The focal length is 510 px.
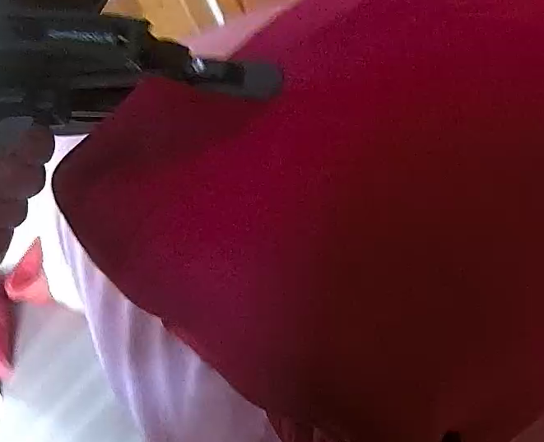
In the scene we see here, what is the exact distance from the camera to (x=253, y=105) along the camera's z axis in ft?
0.693

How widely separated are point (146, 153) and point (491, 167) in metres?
0.133

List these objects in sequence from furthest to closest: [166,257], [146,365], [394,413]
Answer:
1. [146,365]
2. [166,257]
3. [394,413]

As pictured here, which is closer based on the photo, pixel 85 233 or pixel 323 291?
pixel 323 291

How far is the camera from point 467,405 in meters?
0.117

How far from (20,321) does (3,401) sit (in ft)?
1.274

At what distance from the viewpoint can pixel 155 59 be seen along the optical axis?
0.745 feet

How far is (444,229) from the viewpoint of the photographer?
14.9cm

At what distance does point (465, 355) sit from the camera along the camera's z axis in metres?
0.125

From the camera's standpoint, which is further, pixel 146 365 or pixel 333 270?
pixel 146 365

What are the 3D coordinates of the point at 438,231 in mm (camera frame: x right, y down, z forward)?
(50, 3, 148)

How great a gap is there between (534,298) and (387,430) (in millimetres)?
59

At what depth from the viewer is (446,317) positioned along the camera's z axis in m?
0.132

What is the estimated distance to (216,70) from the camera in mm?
223

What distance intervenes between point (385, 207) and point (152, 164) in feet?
0.318

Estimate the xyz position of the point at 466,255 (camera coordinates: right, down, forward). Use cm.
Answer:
(5.6, 0.9, 14.2)

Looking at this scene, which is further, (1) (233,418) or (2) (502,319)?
(1) (233,418)

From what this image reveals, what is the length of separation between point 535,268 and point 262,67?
14.6 centimetres

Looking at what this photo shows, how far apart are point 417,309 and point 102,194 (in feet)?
0.432

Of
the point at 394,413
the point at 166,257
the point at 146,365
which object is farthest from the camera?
the point at 146,365

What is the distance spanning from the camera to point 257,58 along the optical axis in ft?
0.779

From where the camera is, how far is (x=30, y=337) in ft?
5.735

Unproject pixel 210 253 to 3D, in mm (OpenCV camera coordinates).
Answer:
(-21, 10, 169)
